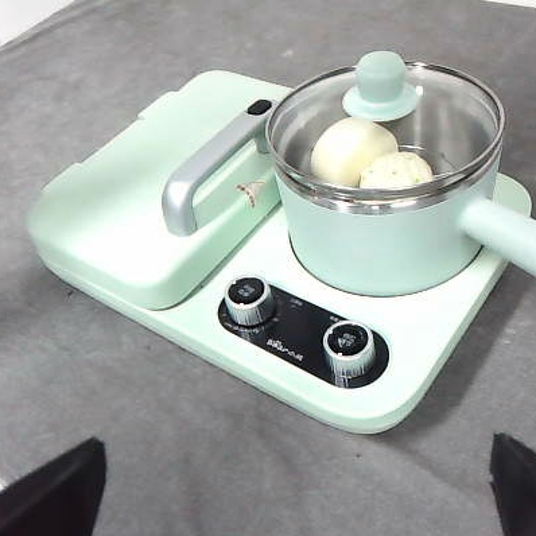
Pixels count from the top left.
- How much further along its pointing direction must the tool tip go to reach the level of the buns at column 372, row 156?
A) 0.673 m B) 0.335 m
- B
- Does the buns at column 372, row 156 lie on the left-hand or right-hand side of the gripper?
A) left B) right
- B
